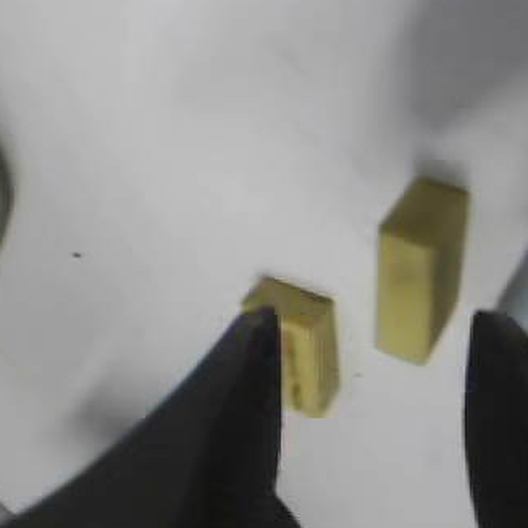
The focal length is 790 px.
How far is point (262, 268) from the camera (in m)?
0.216
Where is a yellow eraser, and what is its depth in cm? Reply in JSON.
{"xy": [425, 226], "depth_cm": 16.0}
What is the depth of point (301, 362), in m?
0.206
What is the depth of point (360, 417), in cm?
22.9
